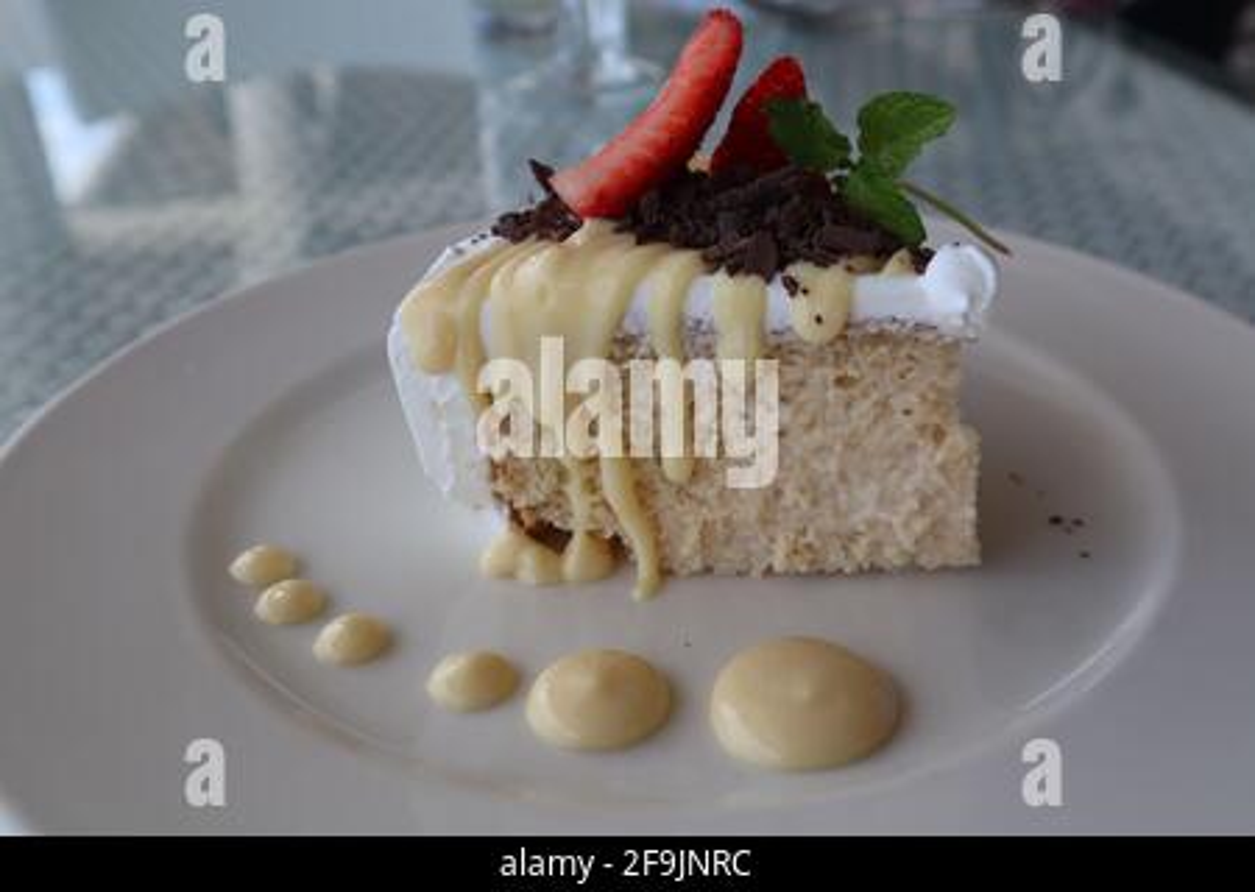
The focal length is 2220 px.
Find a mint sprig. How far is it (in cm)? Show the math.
Position in the image: (877, 157)
Endpoints: (768, 104), (1008, 249)
Size in the image = √((1008 - 768)² + (249 - 104)²) = 280 px
Physical size ≈ 4.5 cm
Distance = focal length · physical size / size in the image = 2220 · 4.5 / 280 = 35.7 cm
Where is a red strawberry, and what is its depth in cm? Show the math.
Position in the image: (659, 126)
Endpoints: (581, 216), (740, 23)
Size in the image = √((740 - 581)² + (216 - 23)²) = 250 px
Physical size ≈ 4.0 cm
Distance = focal length · physical size / size in the image = 2220 · 4.0 / 250 = 35.5 cm
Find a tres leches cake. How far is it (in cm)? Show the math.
Position in the image: (726, 308)
Endpoints: (414, 430), (994, 268)
Size in the image = √((994 - 414)² + (430 - 268)²) = 602 px
Physical size ≈ 9.7 cm
Distance = focal length · physical size / size in the image = 2220 · 9.7 / 602 = 35.8 cm
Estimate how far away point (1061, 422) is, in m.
0.389
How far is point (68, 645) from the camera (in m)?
0.340
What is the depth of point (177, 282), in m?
0.469
